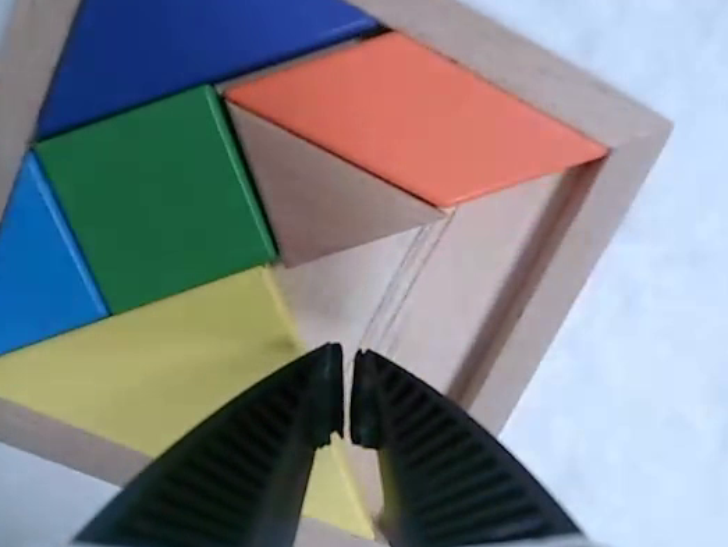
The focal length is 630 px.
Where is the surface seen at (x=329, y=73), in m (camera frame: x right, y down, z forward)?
(-0.007, -0.039, 0.123)

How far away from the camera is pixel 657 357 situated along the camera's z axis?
14.8 cm

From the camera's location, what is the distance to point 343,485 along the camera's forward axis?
14.2cm

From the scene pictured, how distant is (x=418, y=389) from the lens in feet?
0.38

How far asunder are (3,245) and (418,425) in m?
0.09

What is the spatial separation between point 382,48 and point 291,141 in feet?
0.08

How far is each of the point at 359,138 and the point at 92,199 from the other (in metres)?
0.05

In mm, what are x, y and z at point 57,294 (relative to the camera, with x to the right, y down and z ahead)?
(-63, 4, 130)

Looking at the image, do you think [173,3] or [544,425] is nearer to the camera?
[173,3]

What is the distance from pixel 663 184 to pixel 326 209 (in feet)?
0.25

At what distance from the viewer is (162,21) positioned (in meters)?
0.12

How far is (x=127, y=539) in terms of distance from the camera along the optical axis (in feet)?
0.27

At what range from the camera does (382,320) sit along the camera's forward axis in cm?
14.0

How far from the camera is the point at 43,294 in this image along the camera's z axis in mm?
130

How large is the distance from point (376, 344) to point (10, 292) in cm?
7.7

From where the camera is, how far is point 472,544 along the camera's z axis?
8.1 cm

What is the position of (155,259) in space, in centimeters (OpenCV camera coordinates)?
(-4.2, -0.3, 12.9)

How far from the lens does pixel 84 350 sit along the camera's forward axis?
0.13m

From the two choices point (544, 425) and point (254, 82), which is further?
point (544, 425)

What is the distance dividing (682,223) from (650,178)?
0.52 inches
